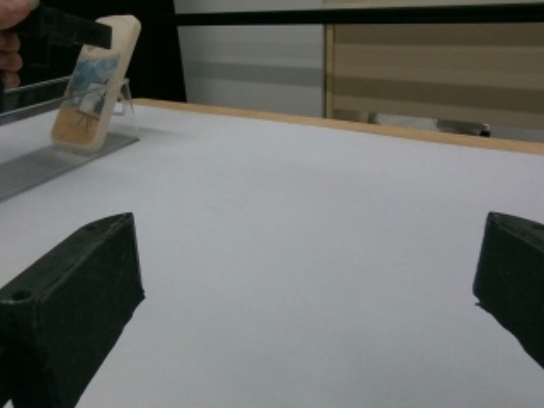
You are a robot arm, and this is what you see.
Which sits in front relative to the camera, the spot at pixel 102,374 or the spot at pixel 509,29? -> The spot at pixel 102,374, I think.
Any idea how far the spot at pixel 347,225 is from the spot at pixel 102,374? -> Just about 18.2 cm.
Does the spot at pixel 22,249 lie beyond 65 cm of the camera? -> Nope.
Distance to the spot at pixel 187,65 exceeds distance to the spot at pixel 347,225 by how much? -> It's 151.0 cm farther away.
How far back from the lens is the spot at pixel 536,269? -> Maybe 7.5 cm.
